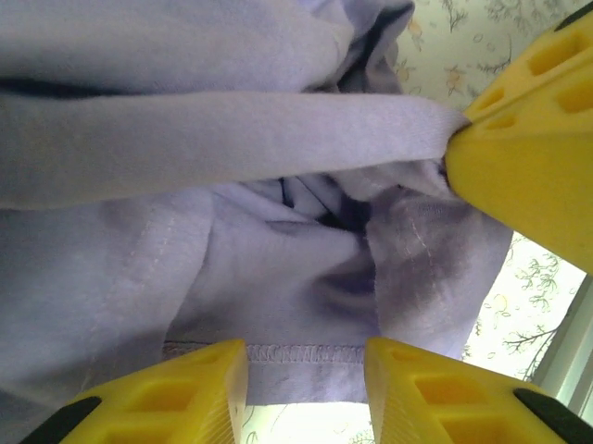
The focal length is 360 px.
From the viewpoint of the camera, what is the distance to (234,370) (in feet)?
0.260

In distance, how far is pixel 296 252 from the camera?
0.430 feet

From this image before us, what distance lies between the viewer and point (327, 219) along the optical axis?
0.483 ft

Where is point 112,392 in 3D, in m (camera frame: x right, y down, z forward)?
(-0.034, 0.031, 0.066)

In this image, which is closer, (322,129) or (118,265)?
(322,129)

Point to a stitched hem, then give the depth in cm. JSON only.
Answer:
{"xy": [306, 353], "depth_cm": 13.3}

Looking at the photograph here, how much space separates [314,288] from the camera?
0.446ft

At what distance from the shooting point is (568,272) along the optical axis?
0.693ft

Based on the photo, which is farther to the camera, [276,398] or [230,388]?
[276,398]

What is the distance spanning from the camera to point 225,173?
71mm

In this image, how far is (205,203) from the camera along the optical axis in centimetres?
11.6

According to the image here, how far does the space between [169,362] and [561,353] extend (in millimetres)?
209

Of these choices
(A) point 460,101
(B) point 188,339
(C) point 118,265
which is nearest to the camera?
(C) point 118,265

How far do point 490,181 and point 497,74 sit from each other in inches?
8.00

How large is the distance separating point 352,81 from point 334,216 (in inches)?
2.67

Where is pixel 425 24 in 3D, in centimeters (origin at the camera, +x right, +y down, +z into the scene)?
(7.8, -12.3, 22.2)

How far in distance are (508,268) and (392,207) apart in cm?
12.2

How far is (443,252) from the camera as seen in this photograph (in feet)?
0.337
